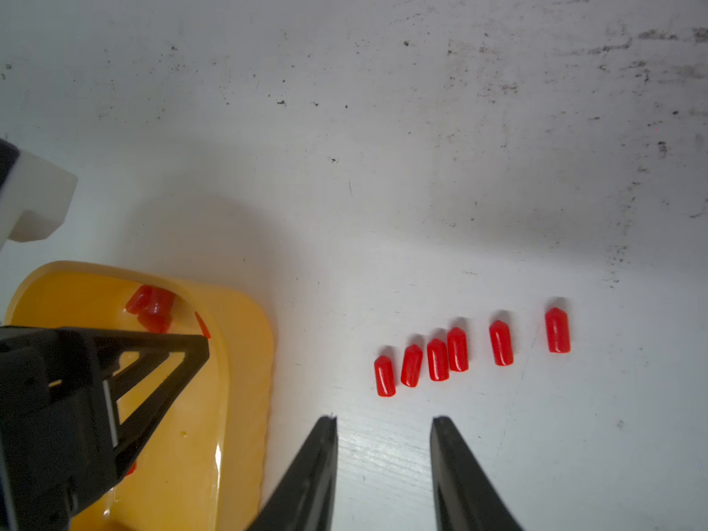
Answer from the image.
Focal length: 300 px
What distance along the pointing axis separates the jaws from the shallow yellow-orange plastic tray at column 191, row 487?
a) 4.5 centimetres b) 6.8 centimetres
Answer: b) 6.8 centimetres
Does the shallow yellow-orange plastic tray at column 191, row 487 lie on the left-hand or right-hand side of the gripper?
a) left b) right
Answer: a) left
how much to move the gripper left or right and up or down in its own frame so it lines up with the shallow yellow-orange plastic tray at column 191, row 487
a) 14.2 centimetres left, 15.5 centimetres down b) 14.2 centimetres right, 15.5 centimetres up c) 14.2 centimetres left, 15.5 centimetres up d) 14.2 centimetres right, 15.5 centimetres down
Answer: a) 14.2 centimetres left, 15.5 centimetres down
